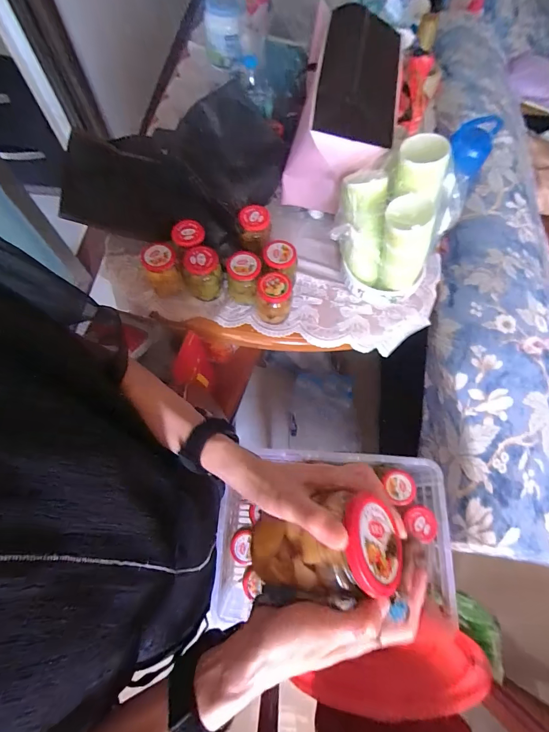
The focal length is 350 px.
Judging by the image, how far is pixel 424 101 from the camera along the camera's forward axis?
3.200ft

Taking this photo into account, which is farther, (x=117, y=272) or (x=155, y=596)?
(x=117, y=272)

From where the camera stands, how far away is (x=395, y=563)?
0.900 feet

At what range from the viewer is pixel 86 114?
1.603 meters

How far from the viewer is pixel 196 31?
4.320 ft

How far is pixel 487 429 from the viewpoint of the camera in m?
0.765

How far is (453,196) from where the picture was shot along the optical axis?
2.082 ft

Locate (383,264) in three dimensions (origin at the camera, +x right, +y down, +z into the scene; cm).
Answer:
(22.4, -20.9, 72.4)

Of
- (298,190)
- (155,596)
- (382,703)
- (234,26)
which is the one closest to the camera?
(155,596)

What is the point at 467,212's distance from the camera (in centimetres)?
93.3

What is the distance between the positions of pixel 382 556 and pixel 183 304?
0.724 m

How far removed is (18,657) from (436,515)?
0.779 metres

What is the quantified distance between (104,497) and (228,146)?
832mm

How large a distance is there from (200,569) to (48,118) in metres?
2.041

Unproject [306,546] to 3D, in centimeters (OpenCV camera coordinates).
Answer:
(2.5, 14.1, 27.6)

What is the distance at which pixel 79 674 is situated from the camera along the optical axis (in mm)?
226

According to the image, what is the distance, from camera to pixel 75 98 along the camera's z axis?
155.8 cm

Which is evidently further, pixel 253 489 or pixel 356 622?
pixel 253 489

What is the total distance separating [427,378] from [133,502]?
0.810 metres

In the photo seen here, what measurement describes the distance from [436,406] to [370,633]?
2.358ft

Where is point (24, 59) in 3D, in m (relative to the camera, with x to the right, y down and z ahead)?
(-1.013, -1.241, 1.425)

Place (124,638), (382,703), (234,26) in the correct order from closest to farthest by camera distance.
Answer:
(124,638), (382,703), (234,26)

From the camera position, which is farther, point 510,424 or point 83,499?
point 510,424
